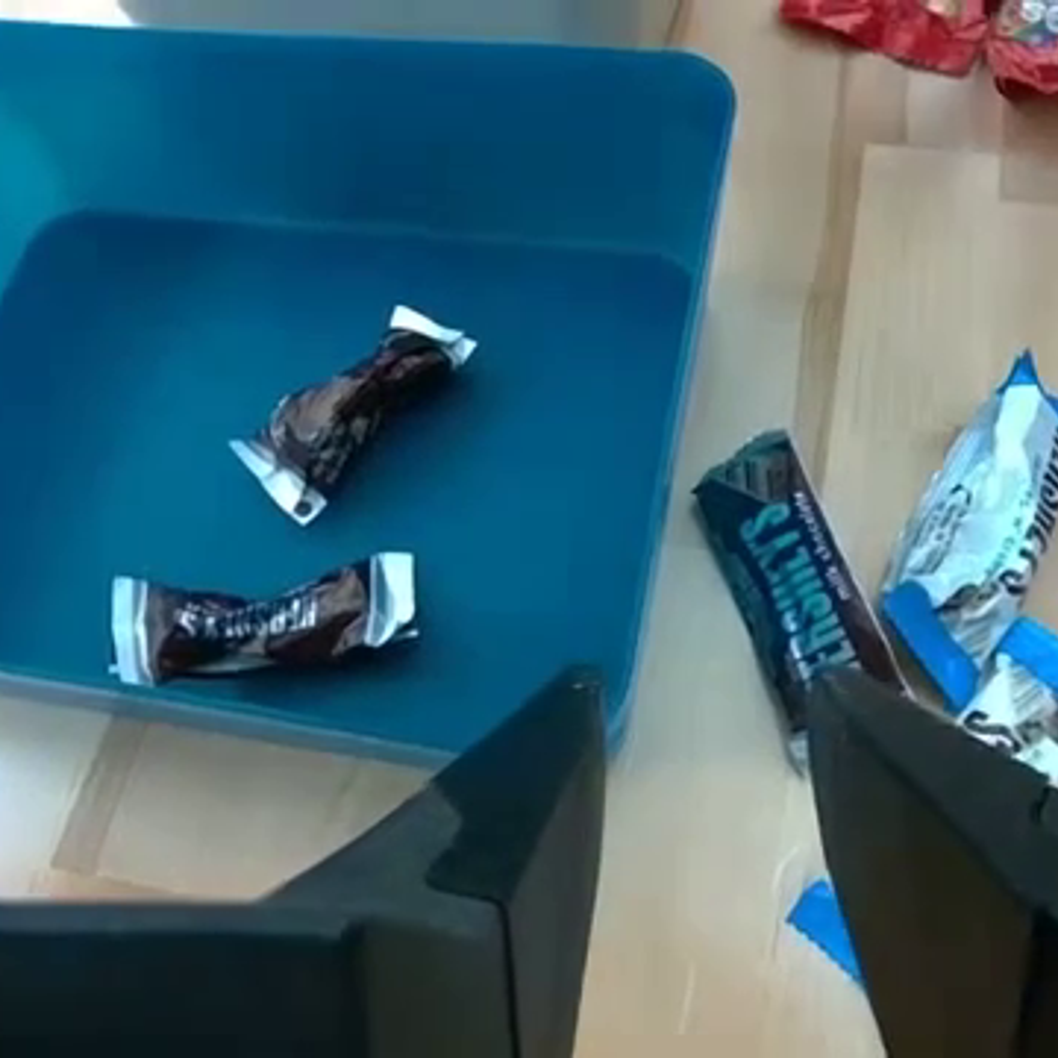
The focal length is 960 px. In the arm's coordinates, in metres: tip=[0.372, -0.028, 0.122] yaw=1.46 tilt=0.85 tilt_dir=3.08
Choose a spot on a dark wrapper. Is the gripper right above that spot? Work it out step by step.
Dark wrapper: pixel (186, 633)
Where the gripper would land: (701, 881)
Offset right in the image ≈ -0.122 m
Offset up in the image ≈ 0.055 m
Image right, in the arm's axes = (cos(yaw), sin(yaw)) = (cos(1.46), sin(1.46)) = (0.111, 0.994)
Image up, in the arm's axes = (-sin(yaw), cos(yaw)) = (-0.994, 0.111)
Move = offset right × image right + offset up × image up = -0.122 × (0.111, 0.994) + 0.055 × (-0.994, 0.111) = (-0.068, -0.115) m
New position = tip + move = (0.372, -0.028) + (-0.068, -0.115) = (0.304, -0.143) m
Distance to move = √((-0.068)² + (-0.115)²) = 0.134 m
Lined up (within 0.02 m)? 0.134 ≥ 0.02, so no
